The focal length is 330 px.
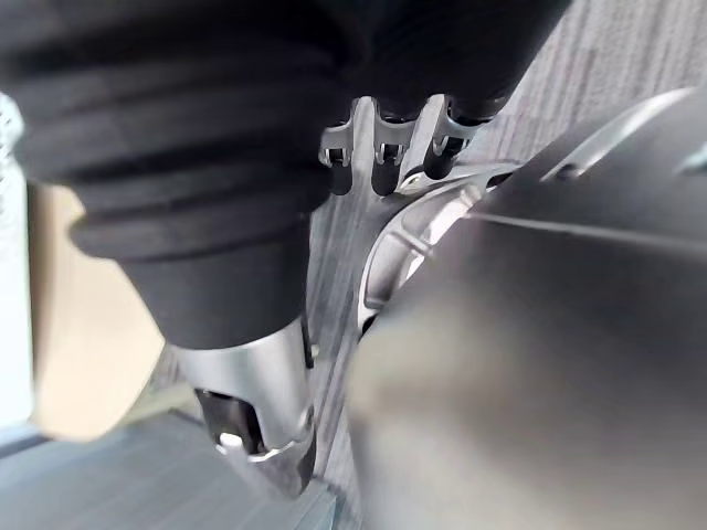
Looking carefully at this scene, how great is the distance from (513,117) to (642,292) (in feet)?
1.84

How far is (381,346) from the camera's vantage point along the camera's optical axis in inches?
5.15

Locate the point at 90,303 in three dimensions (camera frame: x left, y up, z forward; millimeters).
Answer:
(203, -21, 265)

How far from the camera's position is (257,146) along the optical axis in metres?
0.05

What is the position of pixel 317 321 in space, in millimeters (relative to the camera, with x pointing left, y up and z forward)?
(56, -91, 682)

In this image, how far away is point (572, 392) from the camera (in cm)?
10.2

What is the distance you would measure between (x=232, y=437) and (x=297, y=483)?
2.6cm

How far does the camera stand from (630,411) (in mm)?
92

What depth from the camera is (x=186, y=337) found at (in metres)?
0.06

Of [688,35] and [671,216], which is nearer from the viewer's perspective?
[671,216]

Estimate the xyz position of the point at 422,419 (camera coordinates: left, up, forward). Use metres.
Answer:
(-0.020, -0.037, 0.087)

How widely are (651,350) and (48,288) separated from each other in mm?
382

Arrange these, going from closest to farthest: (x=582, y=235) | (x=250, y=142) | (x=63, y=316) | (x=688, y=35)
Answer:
(x=250, y=142) < (x=582, y=235) < (x=63, y=316) < (x=688, y=35)

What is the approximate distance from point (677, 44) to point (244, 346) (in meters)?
0.74

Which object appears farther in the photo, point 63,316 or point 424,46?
point 63,316

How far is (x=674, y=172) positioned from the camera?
0.06 metres

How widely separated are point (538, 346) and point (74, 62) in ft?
0.46

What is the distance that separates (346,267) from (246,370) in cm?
59.2

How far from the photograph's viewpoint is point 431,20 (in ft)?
0.20

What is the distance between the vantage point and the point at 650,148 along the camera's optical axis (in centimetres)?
7.0

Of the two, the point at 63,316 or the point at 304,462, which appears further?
the point at 63,316

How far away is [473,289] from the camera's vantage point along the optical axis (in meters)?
0.12

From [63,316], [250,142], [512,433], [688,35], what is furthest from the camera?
[688,35]
